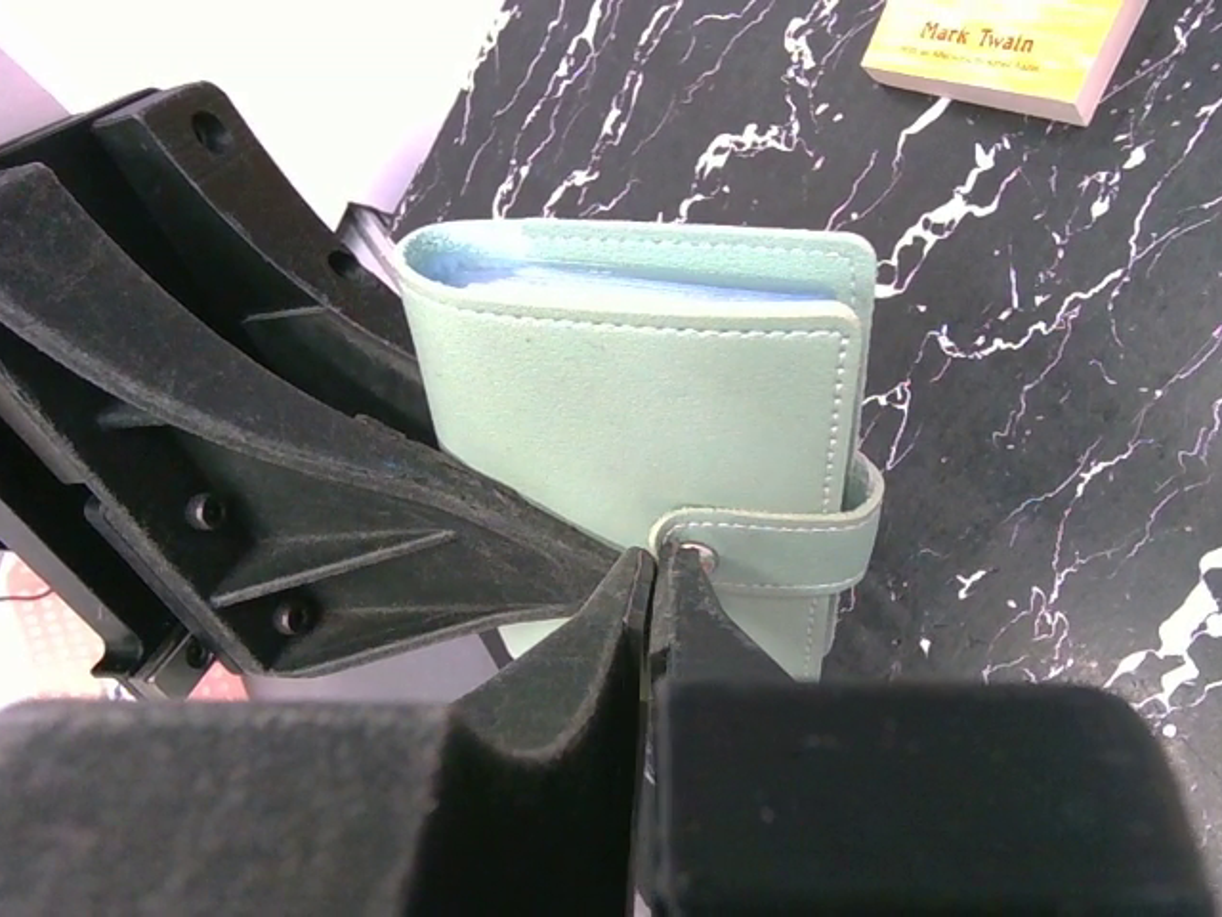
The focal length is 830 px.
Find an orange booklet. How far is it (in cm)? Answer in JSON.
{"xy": [1020, 56], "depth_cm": 33.7}
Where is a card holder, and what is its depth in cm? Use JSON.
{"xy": [644, 348], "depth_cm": 12.1}
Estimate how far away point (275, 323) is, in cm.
15.6
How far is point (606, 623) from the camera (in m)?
0.10
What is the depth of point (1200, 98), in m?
0.32
